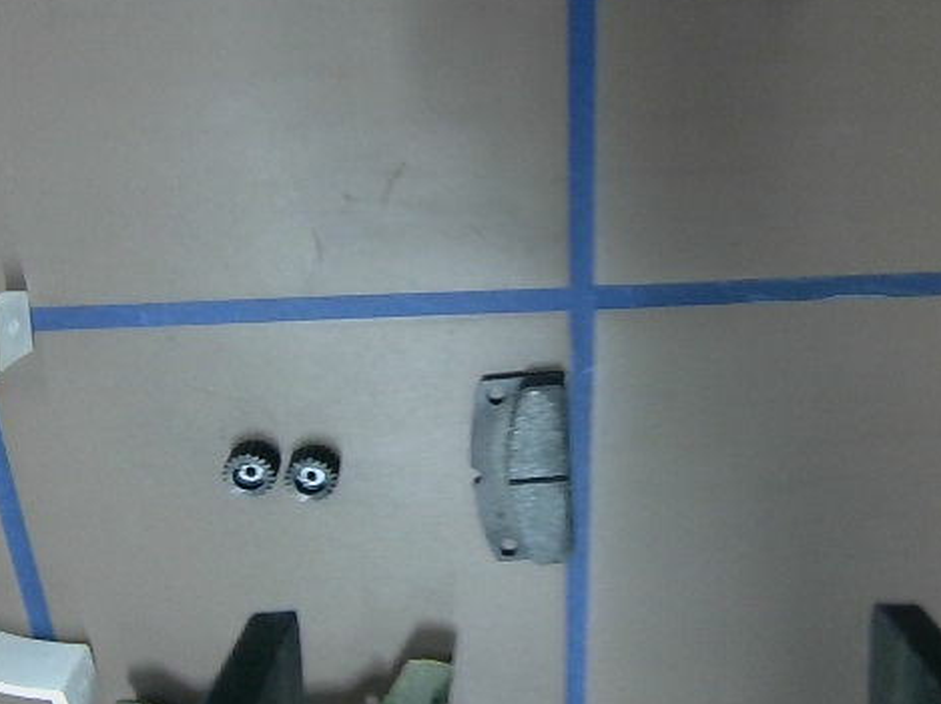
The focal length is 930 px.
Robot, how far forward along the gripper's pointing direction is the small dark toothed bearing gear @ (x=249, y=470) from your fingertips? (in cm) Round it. 23
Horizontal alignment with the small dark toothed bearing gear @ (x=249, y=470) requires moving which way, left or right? left
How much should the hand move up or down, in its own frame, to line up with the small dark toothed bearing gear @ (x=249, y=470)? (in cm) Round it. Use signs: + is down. 4
